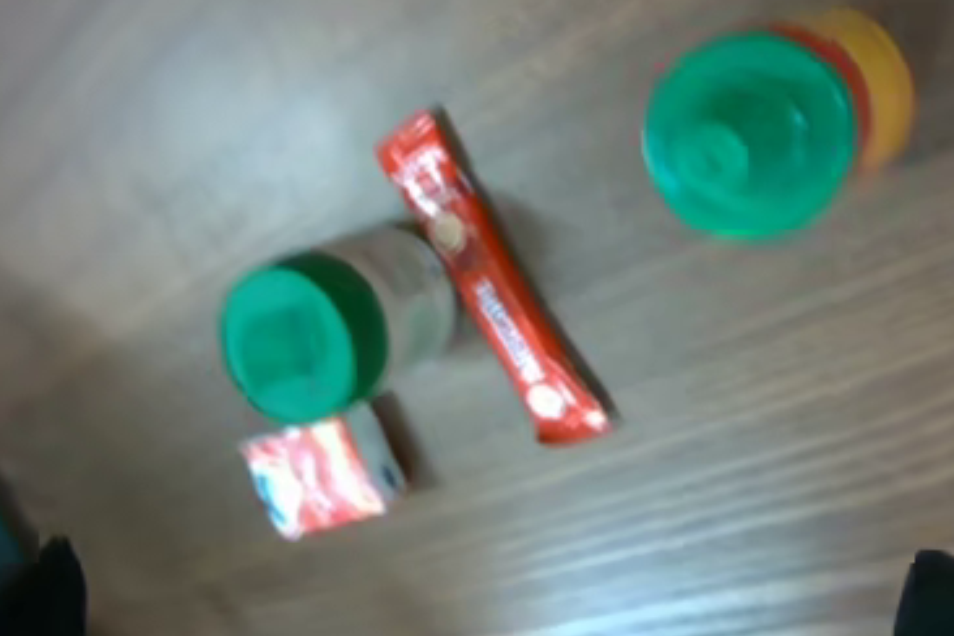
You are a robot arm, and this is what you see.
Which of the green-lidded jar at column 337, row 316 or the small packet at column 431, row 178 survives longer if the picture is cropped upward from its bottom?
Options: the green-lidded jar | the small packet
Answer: the small packet
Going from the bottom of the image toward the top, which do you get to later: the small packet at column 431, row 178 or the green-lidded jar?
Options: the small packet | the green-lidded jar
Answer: the small packet
